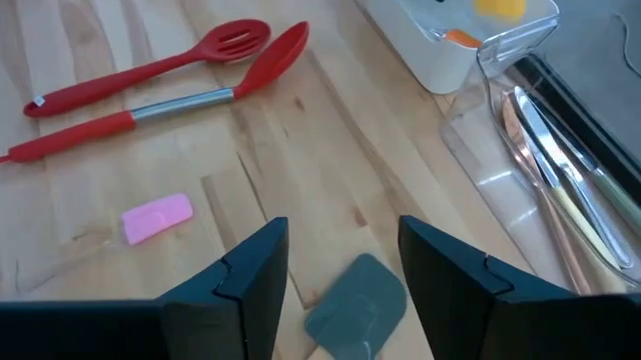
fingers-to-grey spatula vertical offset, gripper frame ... Down 5.6 inches.
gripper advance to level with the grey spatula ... 4.9 inches.
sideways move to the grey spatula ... Right 0.9 inches.
